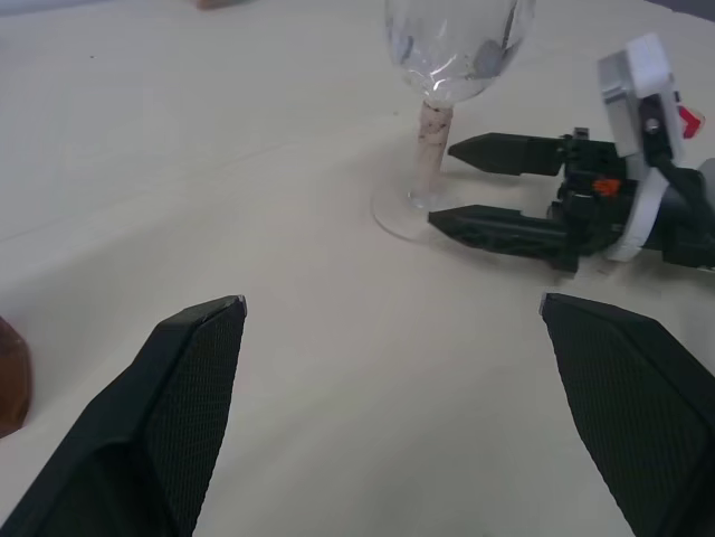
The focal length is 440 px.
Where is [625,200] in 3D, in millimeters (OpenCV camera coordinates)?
(136, -35, 229)

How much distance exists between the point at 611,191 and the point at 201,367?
22.7cm

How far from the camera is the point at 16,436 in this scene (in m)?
0.189

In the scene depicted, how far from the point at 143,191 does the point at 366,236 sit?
0.152 meters

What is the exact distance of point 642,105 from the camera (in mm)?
202

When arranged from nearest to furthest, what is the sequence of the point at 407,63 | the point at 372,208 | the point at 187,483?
the point at 187,483 → the point at 407,63 → the point at 372,208

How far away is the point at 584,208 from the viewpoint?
0.760 feet

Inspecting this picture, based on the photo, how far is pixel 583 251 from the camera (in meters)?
0.242

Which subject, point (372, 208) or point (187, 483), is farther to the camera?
point (372, 208)

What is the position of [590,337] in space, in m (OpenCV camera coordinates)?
(0.043, 0.013, 0.083)

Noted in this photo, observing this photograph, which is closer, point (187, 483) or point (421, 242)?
point (187, 483)

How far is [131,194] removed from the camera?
292 mm

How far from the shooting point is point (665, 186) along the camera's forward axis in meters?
0.218

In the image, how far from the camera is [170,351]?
70 mm

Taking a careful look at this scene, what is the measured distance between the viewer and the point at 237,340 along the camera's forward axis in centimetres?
9.9

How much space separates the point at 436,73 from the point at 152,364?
0.188m

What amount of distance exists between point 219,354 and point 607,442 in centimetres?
7.2

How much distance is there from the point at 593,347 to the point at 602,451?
1.8cm

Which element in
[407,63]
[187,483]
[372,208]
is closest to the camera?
[187,483]

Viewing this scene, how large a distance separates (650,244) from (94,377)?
0.298 m

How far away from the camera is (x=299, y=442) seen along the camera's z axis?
189 mm

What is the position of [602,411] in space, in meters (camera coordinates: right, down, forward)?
(0.043, 0.025, 0.078)
